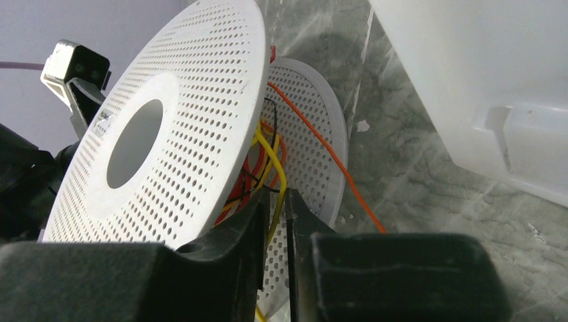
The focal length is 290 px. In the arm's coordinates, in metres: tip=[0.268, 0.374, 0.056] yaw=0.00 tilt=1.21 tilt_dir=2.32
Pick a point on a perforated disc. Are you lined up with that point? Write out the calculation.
Perforated disc: pixel (184, 74)
Spot straight below the gripper: (334, 188)
Gap right in the image ≈ -0.040 m
Gap up in the image ≈ 0.064 m
Image right, in the arm's axes = (cos(yaw), sin(yaw)) = (cos(0.00), sin(0.00)) = (1.000, 0.000)
Image up, in the arm's axes = (-sin(yaw), cos(yaw)) = (0.000, 1.000)
Move = gap right × image right + gap up × image up = -0.040 × (1.000, 0.000) + 0.064 × (0.000, 1.000) = (-0.040, 0.064) m
Target = tip + move = (0.268, 0.374) + (-0.040, 0.064) = (0.228, 0.438) m
Length of the move = √((-0.040)² + 0.064²) = 0.075 m
Lined up (within 0.02 m)? 0.075 ≥ 0.02, so no
